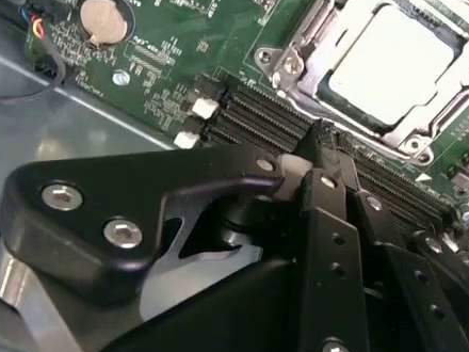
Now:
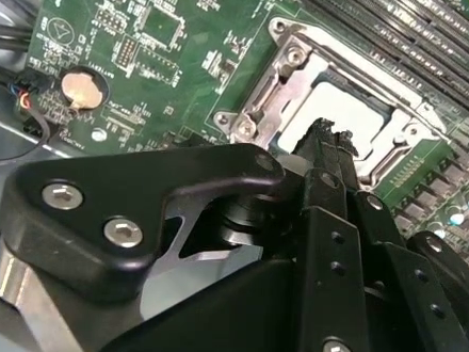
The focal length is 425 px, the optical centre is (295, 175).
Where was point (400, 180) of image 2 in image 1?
[462, 132]
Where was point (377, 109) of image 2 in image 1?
[446, 41]
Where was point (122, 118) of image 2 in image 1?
[147, 58]
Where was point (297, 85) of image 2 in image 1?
[356, 11]
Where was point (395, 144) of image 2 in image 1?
[463, 86]
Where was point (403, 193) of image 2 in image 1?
[464, 148]
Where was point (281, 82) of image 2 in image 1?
[338, 8]
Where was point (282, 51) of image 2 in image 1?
out of view
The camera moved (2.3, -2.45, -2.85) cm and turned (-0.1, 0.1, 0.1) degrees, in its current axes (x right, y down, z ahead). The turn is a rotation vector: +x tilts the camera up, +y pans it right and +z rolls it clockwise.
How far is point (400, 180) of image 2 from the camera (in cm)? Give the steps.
In image 1: (462, 132)
Lens distortion: small
With the camera's turn undone = (462, 132) rotated by (0.1, -0.1, -0.1) degrees = (461, 131)
Disparity in x = 461 - 400 = 61 px
Pixels from centre = 461 - 295 = 166 px
Depth = (focal length * move right - pixels from centre * move ahead) / disparity = (425 * 2.3 - 166 * (-2.85)) / 61 = (977.5 - (-473.1)) / 61 = 1450.6 / 61 = 23.8 cm
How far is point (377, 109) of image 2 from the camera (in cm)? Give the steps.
In image 1: (446, 41)
Lens distortion: small
With the camera's turn undone = (446, 41) rotated by (0.1, -0.1, -0.1) degrees = (445, 40)
Disparity in y = 40 - 109 = -69 px
Pixels from centre = 40 - 175 = -135 px
Depth = (focal length * move down - pixels from centre * move ahead) / disparity = (425 * (-2.45) - (-135) * (-2.85)) / (-69) = (-1041.25 - 384.75) / (-69) = -1426 / (-69) = 20.7 cm
